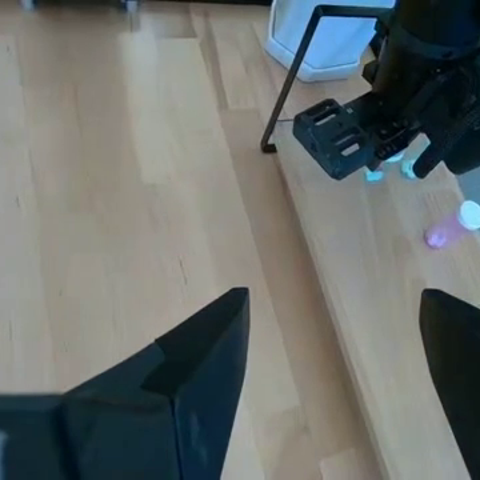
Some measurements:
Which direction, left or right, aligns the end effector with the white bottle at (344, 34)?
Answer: Right.
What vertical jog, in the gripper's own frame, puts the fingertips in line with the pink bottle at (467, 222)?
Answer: Down 2.7 in.
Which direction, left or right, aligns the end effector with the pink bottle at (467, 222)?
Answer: Right.
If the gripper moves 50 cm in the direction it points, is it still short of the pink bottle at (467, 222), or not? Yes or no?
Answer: No.
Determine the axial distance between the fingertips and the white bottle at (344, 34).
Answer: Roughly 16.8 in.
